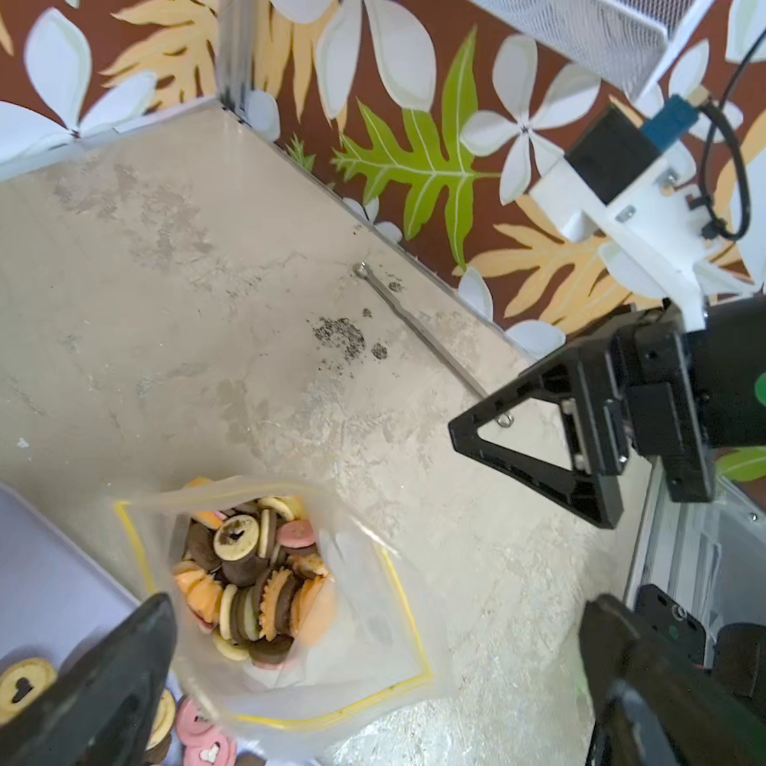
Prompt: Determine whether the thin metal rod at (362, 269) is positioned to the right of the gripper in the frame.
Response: no

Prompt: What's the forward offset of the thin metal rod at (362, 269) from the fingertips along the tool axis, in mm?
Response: Estimated 446 millimeters.

